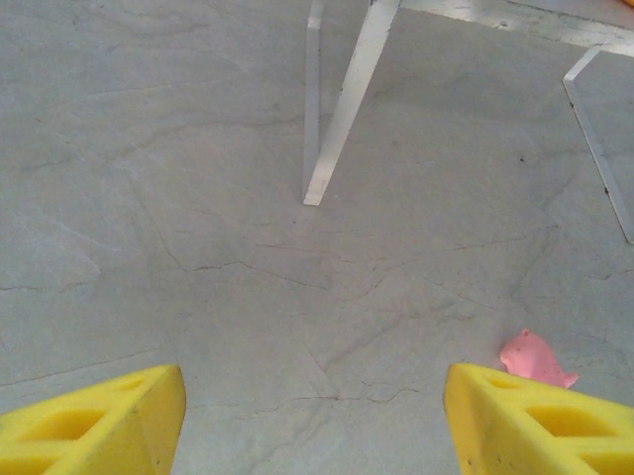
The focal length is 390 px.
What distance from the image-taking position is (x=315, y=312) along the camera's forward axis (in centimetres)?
24.7

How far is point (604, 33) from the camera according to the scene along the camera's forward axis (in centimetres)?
16.1

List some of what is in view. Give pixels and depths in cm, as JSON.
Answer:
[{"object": "pig", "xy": [536, 358], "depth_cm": 23.7}]

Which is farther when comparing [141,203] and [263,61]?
[263,61]

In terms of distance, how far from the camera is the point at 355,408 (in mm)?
226

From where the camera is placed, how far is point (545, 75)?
0.418m

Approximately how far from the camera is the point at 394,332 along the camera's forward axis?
0.252m

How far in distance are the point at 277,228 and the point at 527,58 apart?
361 mm

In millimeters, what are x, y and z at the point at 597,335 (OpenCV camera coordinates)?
(210, 71, 282)

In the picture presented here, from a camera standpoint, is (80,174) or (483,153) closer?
(80,174)

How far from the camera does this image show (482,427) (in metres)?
0.074

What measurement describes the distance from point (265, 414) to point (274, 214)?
0.129m

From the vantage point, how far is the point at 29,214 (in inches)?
9.39

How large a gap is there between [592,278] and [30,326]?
1.277ft

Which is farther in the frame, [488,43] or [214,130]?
[488,43]

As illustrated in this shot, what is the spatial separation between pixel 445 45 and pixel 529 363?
1.082ft

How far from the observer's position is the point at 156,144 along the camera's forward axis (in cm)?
28.0

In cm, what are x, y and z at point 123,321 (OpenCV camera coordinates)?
(-10.8, 4.7, 22.2)
